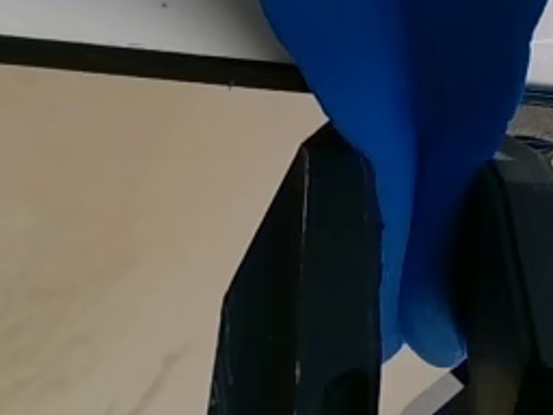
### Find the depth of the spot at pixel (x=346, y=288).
Approx. 3.4 inches

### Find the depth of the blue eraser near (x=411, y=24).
Approx. 3.9 inches

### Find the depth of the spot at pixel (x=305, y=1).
Approx. 3.9 inches

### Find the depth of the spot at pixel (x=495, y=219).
Approx. 3.8 inches

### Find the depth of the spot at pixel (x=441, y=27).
Approx. 3.9 inches

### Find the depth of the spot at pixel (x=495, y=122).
Approx. 4.1 inches

